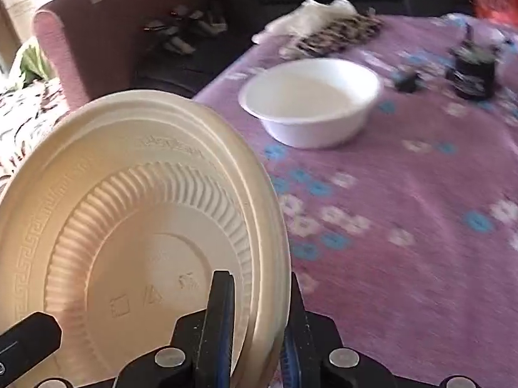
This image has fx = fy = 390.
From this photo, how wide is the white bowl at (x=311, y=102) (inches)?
around 5.5 in
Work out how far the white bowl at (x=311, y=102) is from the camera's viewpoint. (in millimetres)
around 450 mm
